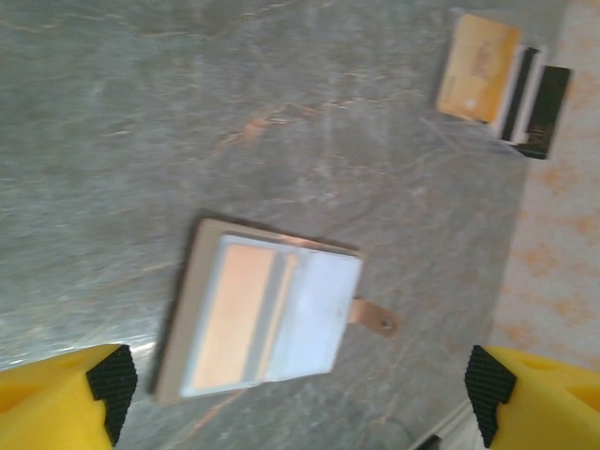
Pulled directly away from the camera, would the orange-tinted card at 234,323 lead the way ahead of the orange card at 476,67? no
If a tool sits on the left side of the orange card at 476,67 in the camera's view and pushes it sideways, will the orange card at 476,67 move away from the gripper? yes
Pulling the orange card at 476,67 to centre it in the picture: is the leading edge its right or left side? left
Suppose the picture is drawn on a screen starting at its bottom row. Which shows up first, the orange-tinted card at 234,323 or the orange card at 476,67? the orange-tinted card
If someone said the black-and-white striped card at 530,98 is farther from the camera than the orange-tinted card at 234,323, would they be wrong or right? right
